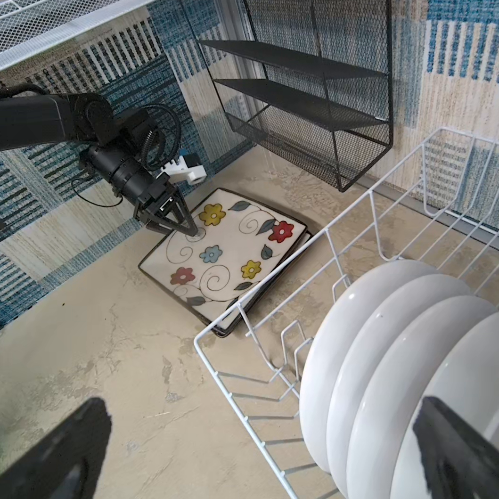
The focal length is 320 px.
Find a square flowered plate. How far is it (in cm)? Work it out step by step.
Pixel: (207, 268)
Edges: (174, 297), (268, 206)
Apparent size = sqrt((268 - 174)**2 + (297 - 206)**2) = 131 px
Actual size ~ 21.8 cm
Depth = focal length * actual size / apparent size = 320 * 21.8 / 131 = 53.3 cm
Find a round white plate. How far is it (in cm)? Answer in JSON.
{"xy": [414, 356], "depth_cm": 21.4}
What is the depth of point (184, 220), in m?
0.565
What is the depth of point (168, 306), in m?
0.537
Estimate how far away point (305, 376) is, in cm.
24.6
